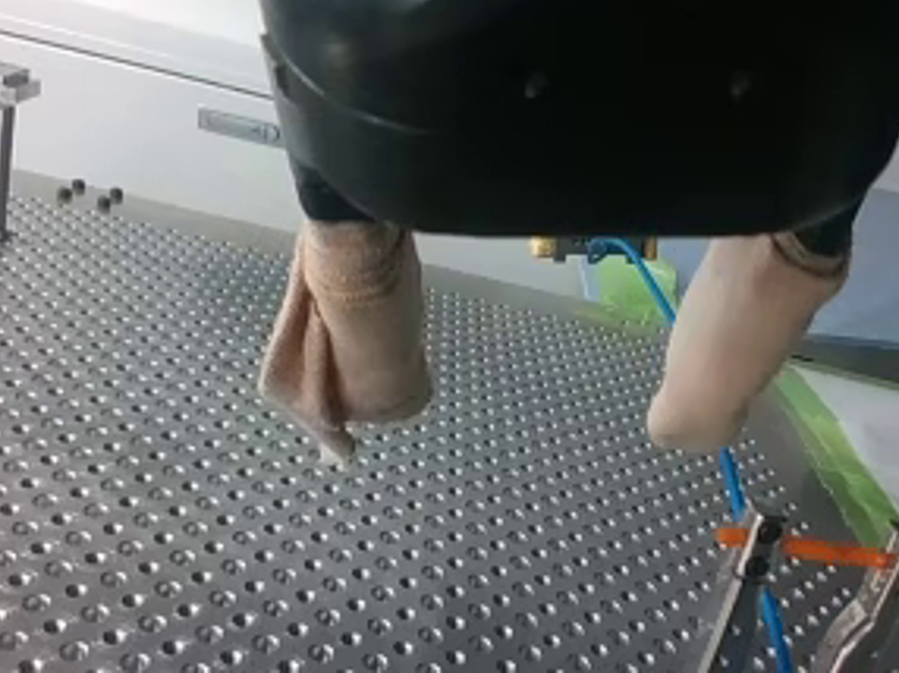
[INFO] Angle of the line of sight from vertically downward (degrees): 69
